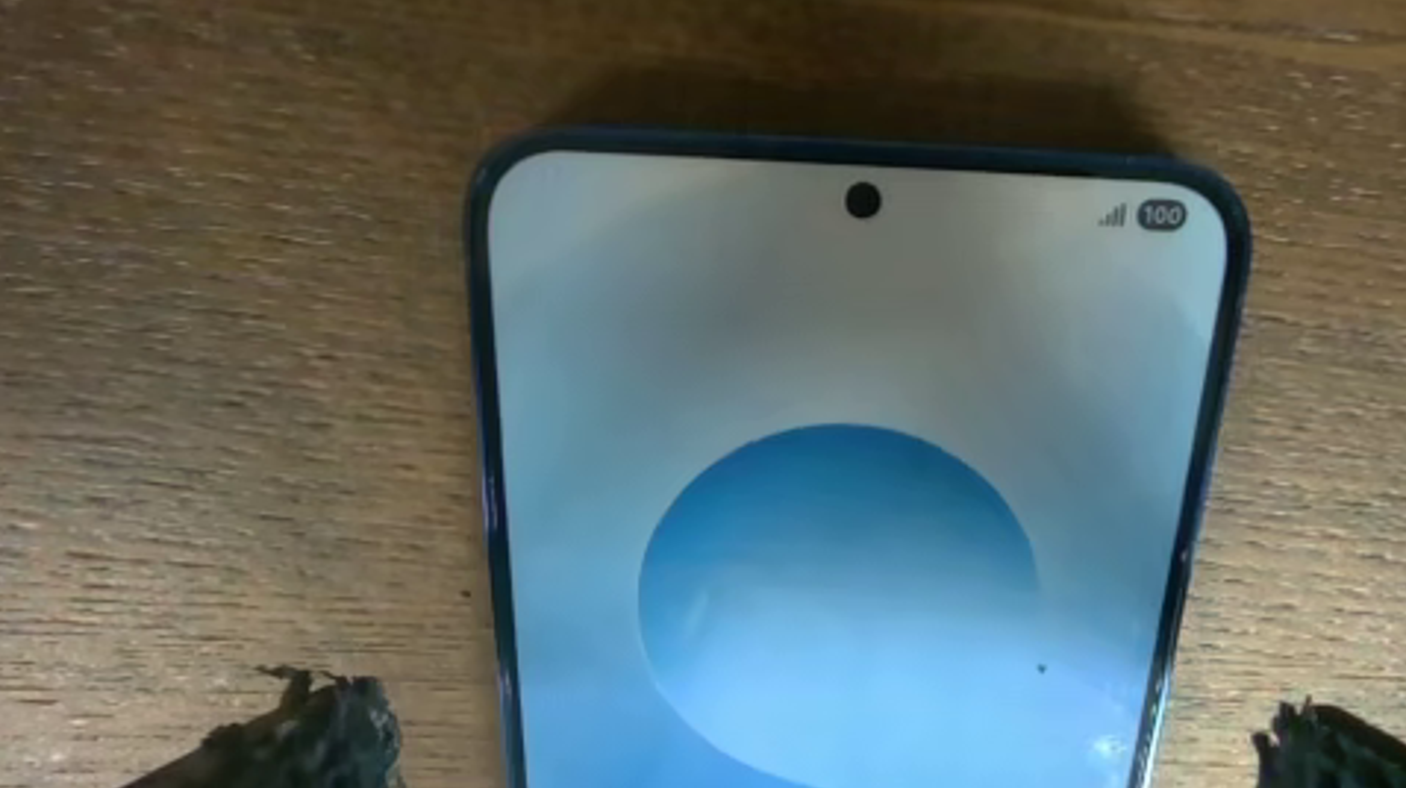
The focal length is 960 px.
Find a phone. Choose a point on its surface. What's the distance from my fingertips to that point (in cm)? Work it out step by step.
Where the fingertips would meet: at (839, 751), depth ~ 9.5 cm
Phone: at (857, 354), depth ~ 9.6 cm
Ahead = object depth - fingertip depth = 9.6 - 9.5 = 0.1 cm
Right of the fingertips ~ 0.2 cm
Down from the fingertips ~ -4.0 cm
Distance = sqrt(ahead**2 + right**2 + down**2) = sqrt(0.1**2 + 0.2**2 + (-4.0)**2) = 4.0 cm
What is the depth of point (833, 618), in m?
0.11
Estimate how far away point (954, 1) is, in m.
0.10
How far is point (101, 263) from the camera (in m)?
0.10
